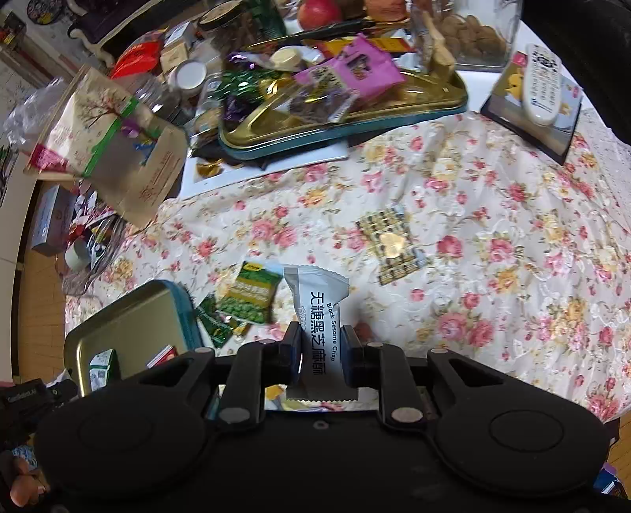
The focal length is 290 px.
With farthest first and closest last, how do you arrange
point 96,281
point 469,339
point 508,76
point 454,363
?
point 96,281 > point 508,76 > point 469,339 > point 454,363

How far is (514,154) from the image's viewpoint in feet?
0.91

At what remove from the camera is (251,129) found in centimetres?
29.7

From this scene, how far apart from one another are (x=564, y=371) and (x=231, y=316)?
35.2 cm

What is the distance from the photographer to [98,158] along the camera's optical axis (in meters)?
0.29

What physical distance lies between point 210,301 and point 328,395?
0.778ft

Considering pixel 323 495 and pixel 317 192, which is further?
pixel 317 192

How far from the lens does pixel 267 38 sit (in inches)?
16.02

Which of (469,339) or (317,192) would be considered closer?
(469,339)

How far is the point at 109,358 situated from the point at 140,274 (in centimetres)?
13.9

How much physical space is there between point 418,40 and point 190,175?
352 millimetres

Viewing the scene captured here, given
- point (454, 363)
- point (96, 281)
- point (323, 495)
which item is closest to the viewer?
point (323, 495)

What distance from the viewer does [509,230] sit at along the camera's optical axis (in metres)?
0.26

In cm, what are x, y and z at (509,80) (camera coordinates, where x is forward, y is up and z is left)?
(26.8, 22.9, -23.8)

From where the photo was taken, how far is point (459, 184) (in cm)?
28.2

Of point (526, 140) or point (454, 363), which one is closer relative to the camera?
point (454, 363)

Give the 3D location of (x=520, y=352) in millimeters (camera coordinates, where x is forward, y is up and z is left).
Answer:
(229, -92, -193)

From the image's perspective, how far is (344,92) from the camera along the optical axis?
27.5 centimetres

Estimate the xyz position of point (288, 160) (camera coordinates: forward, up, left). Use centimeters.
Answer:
(33.1, 11.6, 4.1)

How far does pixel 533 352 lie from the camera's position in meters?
0.23

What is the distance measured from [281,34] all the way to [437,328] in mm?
531

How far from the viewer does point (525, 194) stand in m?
0.27

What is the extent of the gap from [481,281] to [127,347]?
45.9 cm
